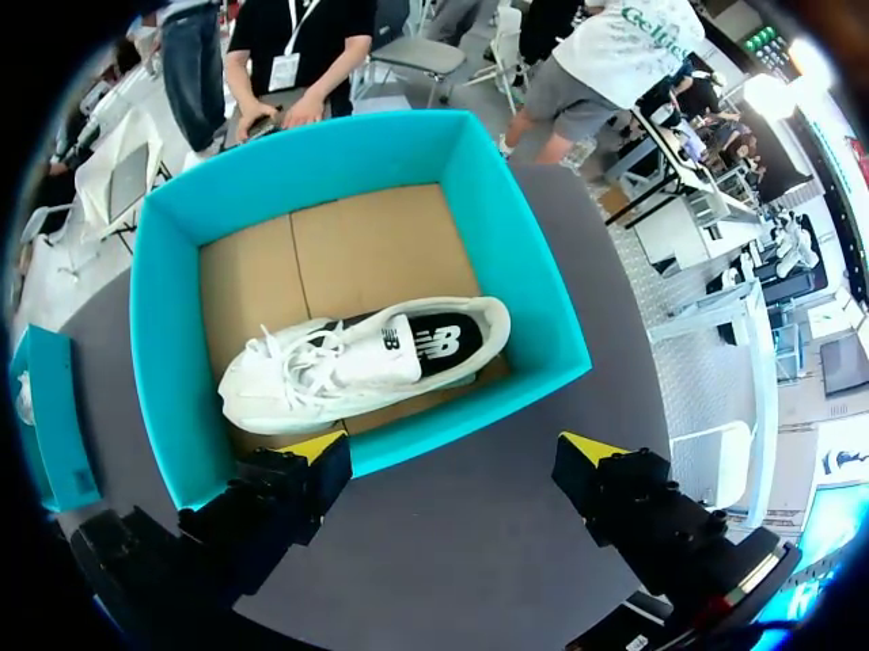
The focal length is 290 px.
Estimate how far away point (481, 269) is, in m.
0.346
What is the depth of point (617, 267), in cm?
46.6
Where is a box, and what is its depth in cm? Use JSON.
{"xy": [312, 166], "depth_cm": 24.4}
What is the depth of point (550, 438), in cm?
35.7
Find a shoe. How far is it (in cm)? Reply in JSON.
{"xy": [321, 372], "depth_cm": 20.7}
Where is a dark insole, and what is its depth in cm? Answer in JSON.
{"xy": [448, 338], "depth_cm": 28.8}
